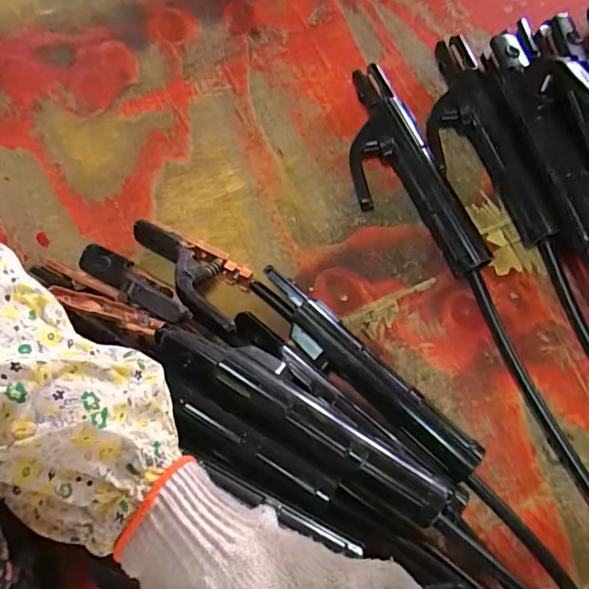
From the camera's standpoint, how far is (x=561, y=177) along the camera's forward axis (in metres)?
0.354

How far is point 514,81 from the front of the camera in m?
0.385

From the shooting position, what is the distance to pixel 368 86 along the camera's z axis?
0.405 meters

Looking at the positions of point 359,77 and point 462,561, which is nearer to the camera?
point 462,561

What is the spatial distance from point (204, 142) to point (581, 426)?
0.367 m

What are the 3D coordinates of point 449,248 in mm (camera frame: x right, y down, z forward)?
(115, -34, 364)

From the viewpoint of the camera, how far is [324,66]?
0.439 m

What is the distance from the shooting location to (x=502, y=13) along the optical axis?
0.463m

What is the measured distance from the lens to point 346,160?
41.2cm

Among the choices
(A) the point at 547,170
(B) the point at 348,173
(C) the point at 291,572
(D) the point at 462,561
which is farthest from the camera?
(B) the point at 348,173

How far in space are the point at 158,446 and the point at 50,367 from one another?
67mm

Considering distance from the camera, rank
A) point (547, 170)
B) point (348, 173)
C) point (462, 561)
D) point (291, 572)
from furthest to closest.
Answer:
point (348, 173) → point (547, 170) → point (462, 561) → point (291, 572)

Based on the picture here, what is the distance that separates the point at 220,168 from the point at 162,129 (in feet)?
0.206

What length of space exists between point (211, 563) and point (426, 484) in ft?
0.431

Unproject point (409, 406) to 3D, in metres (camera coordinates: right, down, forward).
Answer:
(0.077, 0.075, 0.328)

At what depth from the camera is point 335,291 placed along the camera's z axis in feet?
1.232

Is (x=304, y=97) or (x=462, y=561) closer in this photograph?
(x=462, y=561)

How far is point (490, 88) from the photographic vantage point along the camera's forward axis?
0.395 m

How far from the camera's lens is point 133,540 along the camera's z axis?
22.7 centimetres

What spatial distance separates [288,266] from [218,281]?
5.6cm

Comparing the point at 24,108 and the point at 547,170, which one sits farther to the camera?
the point at 24,108

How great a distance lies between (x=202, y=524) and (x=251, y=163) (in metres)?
0.287

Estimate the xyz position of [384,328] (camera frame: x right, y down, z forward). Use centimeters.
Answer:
(6.8, 2.6, 36.9)
